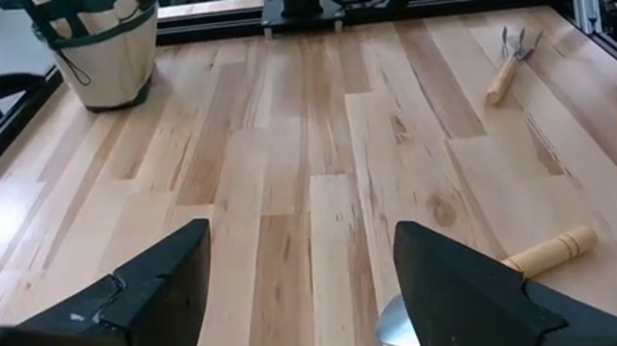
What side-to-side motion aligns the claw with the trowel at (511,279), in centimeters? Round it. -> 3 centimeters to the right
